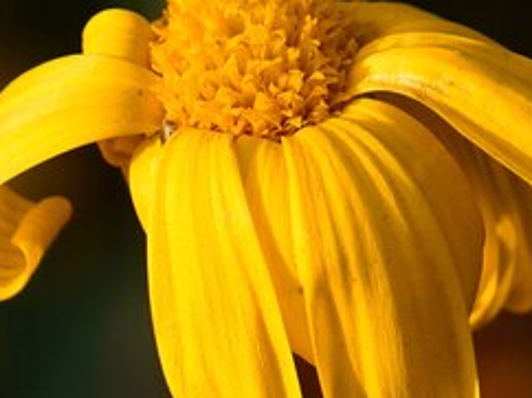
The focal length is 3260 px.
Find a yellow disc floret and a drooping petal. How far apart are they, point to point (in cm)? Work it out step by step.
Yellow disc floret: pixel (251, 58), depth ≈ 18.9 cm
Drooping petal: pixel (392, 311), depth ≈ 17.9 cm
Gap across the image ≈ 1.6 cm
Depth gap = 18.9 - 17.9 = 1.0 cm
Straight-line distance = √(gap across the image² + depth gap²) = √(1.6² + 1.0²) = 1.9 cm
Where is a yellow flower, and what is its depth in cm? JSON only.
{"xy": [315, 209], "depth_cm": 18.0}
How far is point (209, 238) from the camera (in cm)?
17.8
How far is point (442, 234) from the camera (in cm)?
18.2
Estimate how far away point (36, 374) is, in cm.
32.1
